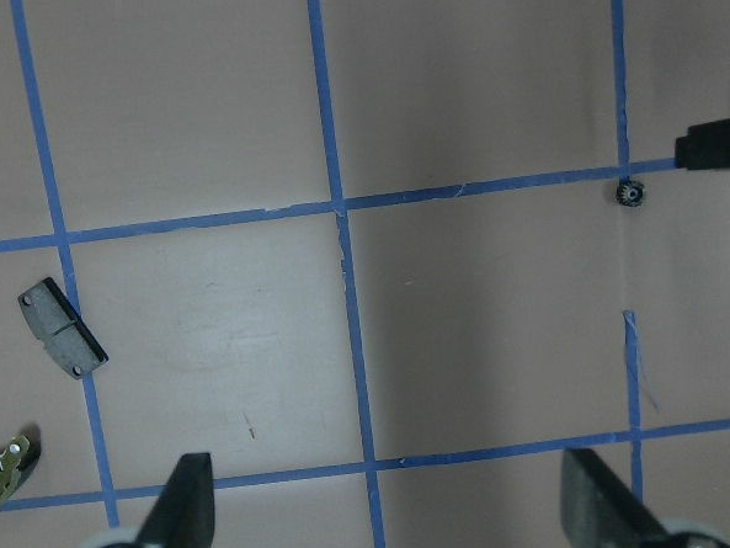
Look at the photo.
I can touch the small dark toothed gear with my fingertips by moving 229 mm right, 74 mm up and 332 mm forward.
